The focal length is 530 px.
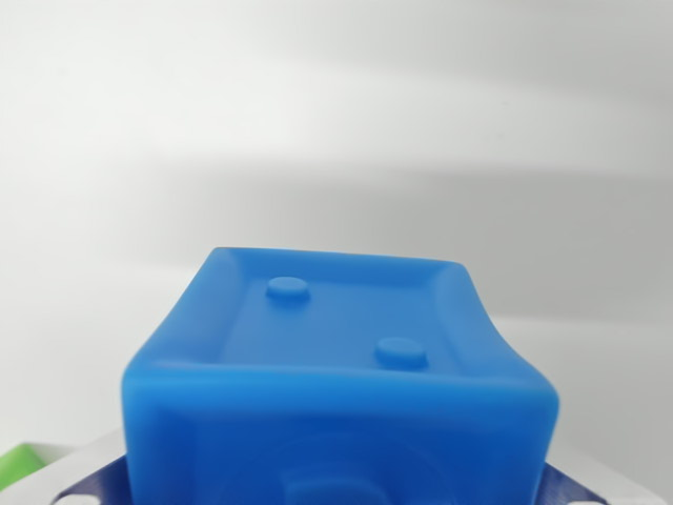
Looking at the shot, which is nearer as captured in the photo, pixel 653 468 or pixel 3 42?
pixel 3 42

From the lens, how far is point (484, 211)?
0.651 ft

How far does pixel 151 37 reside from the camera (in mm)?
180

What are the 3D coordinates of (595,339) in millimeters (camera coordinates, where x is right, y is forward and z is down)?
(100, 214, 34)

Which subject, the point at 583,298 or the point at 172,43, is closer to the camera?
the point at 172,43

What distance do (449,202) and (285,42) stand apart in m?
0.08

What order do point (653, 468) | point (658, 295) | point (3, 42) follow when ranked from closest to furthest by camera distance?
point (3, 42) < point (658, 295) < point (653, 468)

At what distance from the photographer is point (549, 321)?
0.694 feet

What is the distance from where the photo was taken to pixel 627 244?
20.2 centimetres

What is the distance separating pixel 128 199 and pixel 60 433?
0.356ft

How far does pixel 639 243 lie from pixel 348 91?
0.12 metres

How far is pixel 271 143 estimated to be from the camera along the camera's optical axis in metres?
0.19

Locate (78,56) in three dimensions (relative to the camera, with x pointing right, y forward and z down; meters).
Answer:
(-0.090, 0.182, -0.067)

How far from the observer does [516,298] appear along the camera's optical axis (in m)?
0.21

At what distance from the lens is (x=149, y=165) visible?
193mm

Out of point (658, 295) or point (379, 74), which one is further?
point (658, 295)

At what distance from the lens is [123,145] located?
191 mm

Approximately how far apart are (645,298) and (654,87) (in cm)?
7.9

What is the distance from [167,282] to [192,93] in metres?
0.07

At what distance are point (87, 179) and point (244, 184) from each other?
0.185ft

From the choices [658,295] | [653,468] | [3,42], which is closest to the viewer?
[3,42]

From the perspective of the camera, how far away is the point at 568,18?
179mm

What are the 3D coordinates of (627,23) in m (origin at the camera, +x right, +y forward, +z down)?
(0.094, 0.179, -0.077)
